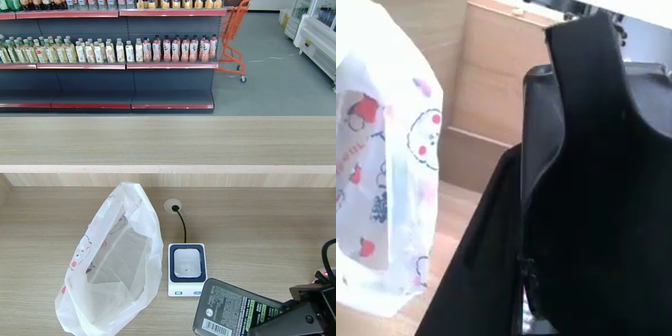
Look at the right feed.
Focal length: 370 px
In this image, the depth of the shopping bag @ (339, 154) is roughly 50.6 cm.
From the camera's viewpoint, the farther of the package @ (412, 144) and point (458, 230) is point (458, 230).
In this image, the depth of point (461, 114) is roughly 86.1 cm.
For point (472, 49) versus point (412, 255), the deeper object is point (472, 49).
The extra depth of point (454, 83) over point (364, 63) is 37.4 cm.
